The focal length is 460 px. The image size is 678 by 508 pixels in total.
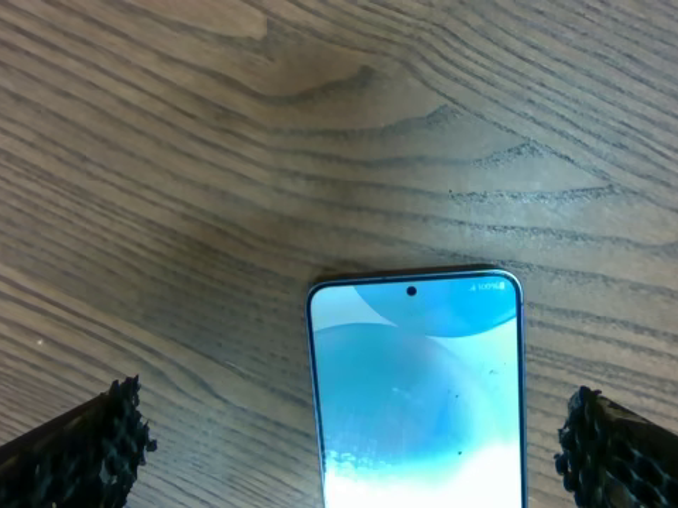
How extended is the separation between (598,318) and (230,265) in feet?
0.451

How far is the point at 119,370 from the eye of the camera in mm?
181

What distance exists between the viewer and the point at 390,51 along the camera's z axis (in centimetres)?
15.8

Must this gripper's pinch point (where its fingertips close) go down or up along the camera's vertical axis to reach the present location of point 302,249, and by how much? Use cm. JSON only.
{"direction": "up", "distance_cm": 3.6}

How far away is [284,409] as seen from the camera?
0.178m

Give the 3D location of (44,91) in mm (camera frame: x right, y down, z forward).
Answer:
(-106, -59, 169)

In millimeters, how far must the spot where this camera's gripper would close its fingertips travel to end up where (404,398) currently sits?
77

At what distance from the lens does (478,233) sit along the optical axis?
0.538 feet

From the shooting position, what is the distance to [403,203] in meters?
0.165

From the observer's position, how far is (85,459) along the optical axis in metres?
0.082

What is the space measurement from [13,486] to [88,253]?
125mm

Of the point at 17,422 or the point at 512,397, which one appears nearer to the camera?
the point at 512,397

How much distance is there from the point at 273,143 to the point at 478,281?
0.287 ft

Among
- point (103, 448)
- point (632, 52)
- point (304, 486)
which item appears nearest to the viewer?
point (103, 448)

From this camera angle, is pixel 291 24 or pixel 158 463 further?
pixel 158 463

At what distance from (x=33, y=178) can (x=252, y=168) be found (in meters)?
0.082

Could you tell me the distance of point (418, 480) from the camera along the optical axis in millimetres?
172

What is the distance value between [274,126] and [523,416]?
0.456 feet

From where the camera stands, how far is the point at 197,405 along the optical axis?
0.181 meters

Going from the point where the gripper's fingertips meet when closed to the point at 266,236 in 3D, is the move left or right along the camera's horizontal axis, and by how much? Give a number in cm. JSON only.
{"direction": "left", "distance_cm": 3.0}

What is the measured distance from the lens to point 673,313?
0.163 metres

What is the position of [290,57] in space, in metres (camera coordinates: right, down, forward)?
(-0.017, -0.069, 0.161)

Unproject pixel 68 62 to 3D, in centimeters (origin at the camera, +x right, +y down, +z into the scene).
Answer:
(-9.7, -6.8, 16.7)

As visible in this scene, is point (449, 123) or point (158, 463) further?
point (158, 463)

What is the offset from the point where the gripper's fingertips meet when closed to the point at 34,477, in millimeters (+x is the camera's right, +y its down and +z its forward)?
(-48, -1, -26)

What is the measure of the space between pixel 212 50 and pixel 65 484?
139mm

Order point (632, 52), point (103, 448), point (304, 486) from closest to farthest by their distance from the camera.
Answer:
point (103, 448) → point (632, 52) → point (304, 486)
